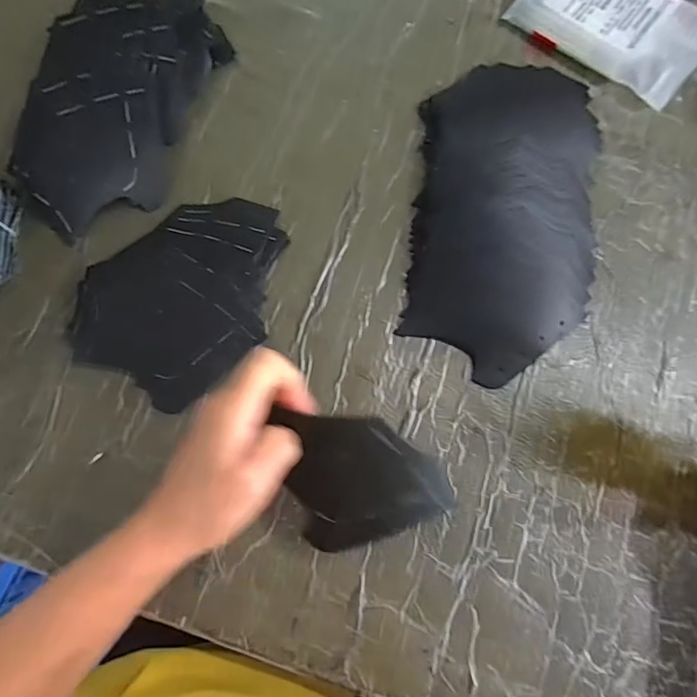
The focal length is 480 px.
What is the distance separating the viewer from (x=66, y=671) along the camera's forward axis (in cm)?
25.0

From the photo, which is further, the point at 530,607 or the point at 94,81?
the point at 94,81

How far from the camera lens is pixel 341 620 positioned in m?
0.338

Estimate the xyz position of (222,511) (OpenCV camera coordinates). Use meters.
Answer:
(-0.067, 0.087, 0.255)

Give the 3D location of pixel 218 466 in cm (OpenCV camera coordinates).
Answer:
(-6.9, 6.3, 25.3)

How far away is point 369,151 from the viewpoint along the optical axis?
441 millimetres

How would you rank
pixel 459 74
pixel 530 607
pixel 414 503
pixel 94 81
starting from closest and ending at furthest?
pixel 414 503 → pixel 530 607 → pixel 94 81 → pixel 459 74

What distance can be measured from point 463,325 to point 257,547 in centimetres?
23.4

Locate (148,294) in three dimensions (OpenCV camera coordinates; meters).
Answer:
(-0.156, -0.042, 0.374)

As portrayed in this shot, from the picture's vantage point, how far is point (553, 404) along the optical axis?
37.6 cm

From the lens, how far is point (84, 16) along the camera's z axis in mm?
428

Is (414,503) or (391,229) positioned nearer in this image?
(414,503)

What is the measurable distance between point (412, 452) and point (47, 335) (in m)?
0.322

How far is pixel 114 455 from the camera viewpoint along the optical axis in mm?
370

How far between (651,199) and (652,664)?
363 mm

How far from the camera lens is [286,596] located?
34.2cm

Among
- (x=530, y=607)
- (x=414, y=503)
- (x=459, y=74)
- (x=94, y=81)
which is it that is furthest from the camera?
(x=459, y=74)

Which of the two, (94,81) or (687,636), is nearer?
(687,636)

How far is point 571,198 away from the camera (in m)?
0.407

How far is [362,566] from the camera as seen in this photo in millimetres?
347

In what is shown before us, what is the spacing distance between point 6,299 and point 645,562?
546 millimetres

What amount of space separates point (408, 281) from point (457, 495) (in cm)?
17.6

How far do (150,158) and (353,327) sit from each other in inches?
9.03
